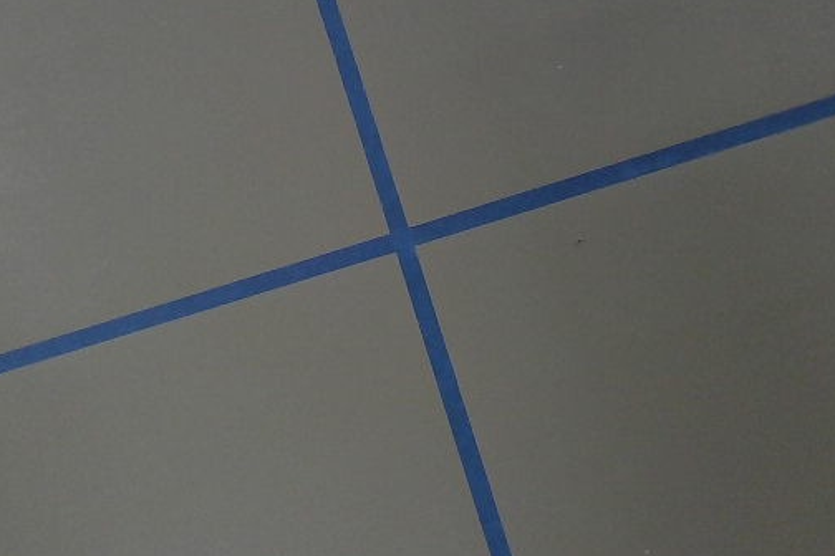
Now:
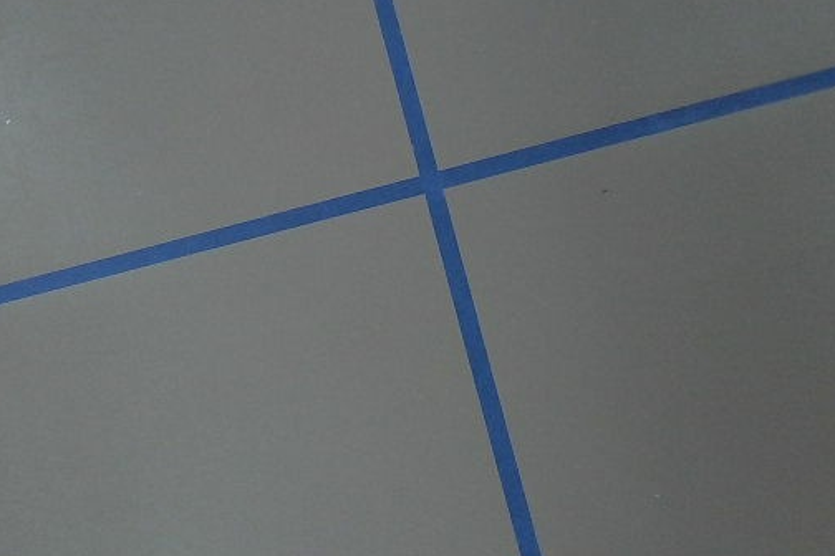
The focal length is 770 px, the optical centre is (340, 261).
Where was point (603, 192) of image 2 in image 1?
[578, 242]
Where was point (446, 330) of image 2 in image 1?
[425, 390]
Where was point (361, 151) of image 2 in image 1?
[330, 210]
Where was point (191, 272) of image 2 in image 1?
[163, 341]
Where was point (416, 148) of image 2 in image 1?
[386, 204]
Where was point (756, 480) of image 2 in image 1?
[746, 530]
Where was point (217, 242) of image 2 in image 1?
[188, 310]
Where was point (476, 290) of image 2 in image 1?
[453, 348]
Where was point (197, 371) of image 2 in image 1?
[174, 443]
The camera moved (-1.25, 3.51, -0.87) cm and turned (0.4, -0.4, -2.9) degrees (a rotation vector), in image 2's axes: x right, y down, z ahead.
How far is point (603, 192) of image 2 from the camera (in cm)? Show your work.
Same point in image 1: (578, 242)
Lens distortion: small
Corrected for the turn = (578, 242) rotated by (-0.4, 0.4, 2.9) degrees = (584, 260)
Shift in y = 260 − 192 = 68 px
Pixels from centre = 260 − 261 = -1 px
Depth = (focal length × move down − pixels from centre × move ahead) / shift = (770 × 3.51 − (-1) × (-0.87)) / 68 = (2702.7 − 0.87) / 68 = 2701.83 / 68 = 39.7 cm
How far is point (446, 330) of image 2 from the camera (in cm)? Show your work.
Same point in image 1: (425, 390)
Lens distortion: small
Corrected for the turn = (425, 390) rotated by (-0.4, 0.4, 2.9) degrees = (424, 400)
Shift in y = 400 − 330 = 70 px
Pixels from centre = 400 − 261 = 139 px
Depth = (focal length × move down − pixels from centre × move ahead) / shift = (770 × 3.51 − 139 × (-0.87)) / 70 = (2702.7 − (-120.93)) / 70 = 2823.63 / 70 = 40.3 cm
